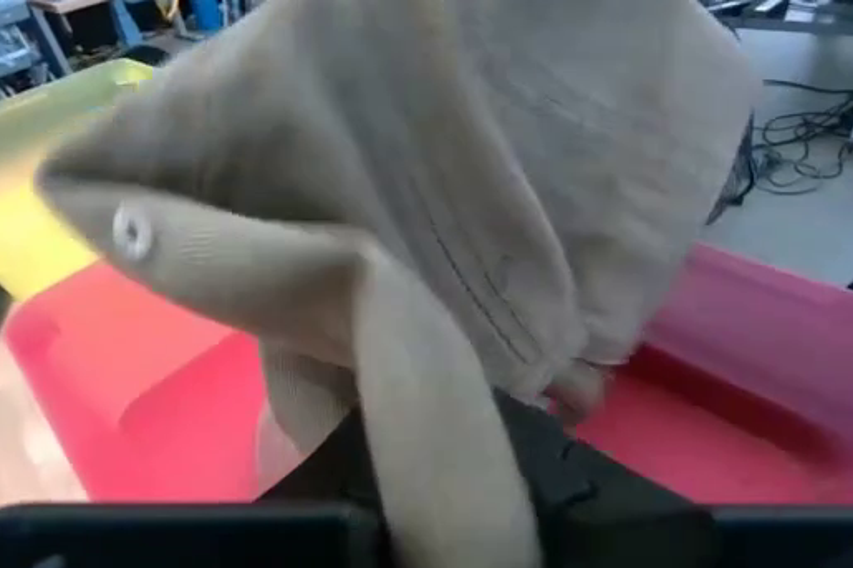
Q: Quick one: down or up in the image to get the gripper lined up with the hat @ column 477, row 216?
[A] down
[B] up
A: [B] up
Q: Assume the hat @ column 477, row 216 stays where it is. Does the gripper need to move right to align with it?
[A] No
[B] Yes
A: [B] Yes
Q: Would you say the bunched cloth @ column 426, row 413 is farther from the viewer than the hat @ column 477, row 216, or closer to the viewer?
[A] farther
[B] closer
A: [B] closer
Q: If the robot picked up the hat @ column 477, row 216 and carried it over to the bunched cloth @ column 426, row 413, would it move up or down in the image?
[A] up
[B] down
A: [B] down
